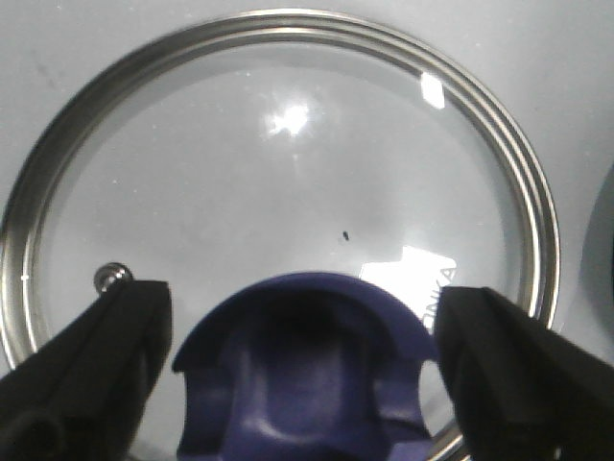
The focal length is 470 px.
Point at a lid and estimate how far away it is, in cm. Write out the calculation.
Location: (256, 146)
Edges: (11, 197), (534, 157)
Size in pixels = √((534 − 11)² + (197 − 157)²) = 525 px
Physical size ≈ 16.4 cm
Depth = focal length × physical size ÷ size in pixels = 470 × 16.4 ÷ 525 = 14.7 cm
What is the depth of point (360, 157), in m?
0.153
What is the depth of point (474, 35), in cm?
14.8
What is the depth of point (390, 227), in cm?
16.0
